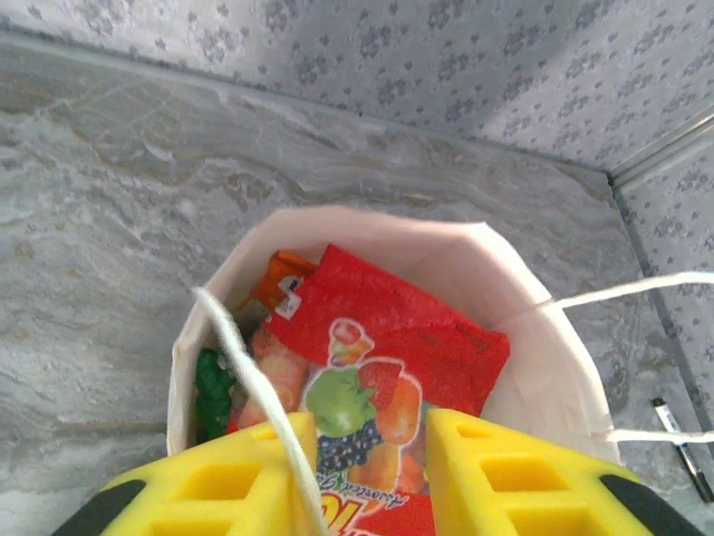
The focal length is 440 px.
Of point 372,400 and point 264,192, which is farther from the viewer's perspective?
point 264,192

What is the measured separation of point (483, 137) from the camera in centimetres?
71.9

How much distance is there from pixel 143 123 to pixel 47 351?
248 mm

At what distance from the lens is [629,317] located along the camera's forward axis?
693 mm

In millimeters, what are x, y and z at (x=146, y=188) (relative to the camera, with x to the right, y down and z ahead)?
(-216, -80, 435)

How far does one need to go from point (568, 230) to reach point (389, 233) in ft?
1.906

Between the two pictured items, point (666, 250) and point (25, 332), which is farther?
point (666, 250)

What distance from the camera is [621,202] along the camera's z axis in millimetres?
872

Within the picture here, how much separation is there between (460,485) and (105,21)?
1.866 feet

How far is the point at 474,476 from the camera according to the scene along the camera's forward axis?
0.063 meters

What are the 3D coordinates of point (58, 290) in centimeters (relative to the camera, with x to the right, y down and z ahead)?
(-25.8, 1.9, 36.7)

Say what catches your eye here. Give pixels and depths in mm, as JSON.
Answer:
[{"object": "snacks", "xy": [379, 347], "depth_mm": 229}]

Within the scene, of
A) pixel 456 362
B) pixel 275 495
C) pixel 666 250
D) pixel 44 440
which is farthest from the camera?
pixel 666 250

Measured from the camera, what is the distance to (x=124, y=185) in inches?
16.77

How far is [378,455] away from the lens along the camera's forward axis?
22.9 cm

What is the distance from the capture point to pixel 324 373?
0.720 ft

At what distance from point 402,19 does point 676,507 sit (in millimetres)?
713

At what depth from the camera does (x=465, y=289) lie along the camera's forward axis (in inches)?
10.40
